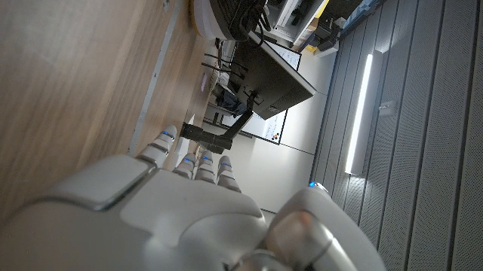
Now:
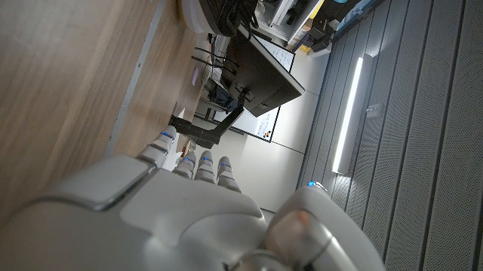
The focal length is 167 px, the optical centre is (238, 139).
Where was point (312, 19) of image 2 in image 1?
[317, 18]
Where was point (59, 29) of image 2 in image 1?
[83, 44]
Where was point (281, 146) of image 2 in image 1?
[289, 148]
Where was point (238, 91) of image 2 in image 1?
[246, 95]
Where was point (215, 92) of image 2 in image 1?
[222, 96]
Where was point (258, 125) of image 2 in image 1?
[266, 127]
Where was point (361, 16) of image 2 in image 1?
[369, 12]
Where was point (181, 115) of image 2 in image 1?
[191, 121]
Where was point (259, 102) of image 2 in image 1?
[269, 105]
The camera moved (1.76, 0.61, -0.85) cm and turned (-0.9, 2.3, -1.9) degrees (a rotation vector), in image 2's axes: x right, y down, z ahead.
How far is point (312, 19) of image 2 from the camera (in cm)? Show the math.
Same point in image 1: (317, 18)
Lens distortion: small, but non-square pixels can throw off triangulation
Depth ≈ 208.4 cm
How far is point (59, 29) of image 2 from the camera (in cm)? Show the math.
Same point in image 1: (83, 44)
Lens distortion: small, but non-square pixels can throw off triangulation
Depth ≈ 12.5 cm
